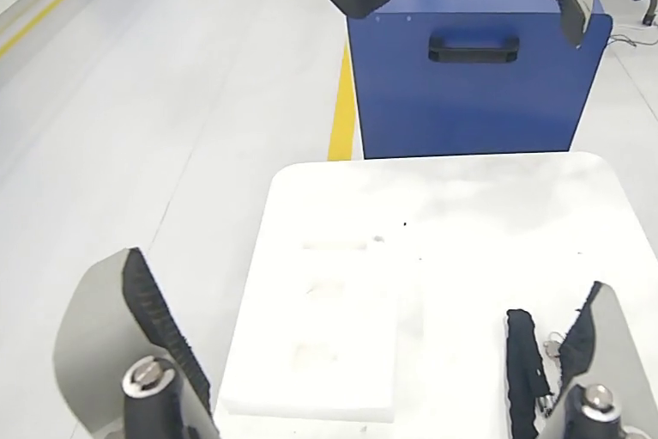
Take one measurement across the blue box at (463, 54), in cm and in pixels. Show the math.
Actual size ≈ 40.1 cm
Opposite edges: (352, 59), (603, 49)
Size in pixels = √((603 - 352)² + (59 - 49)²) = 251 px
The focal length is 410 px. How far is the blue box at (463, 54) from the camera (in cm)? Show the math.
Depth = focal length × actual size / size in pixels = 410 × 40.1 / 251 = 65.5 cm
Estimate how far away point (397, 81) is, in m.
0.710
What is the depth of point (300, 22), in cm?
244.5
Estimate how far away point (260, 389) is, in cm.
47.1
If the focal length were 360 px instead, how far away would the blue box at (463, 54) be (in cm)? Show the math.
Depth = focal length × actual size / size in pixels = 360 × 40.1 / 251 = 57.5 cm
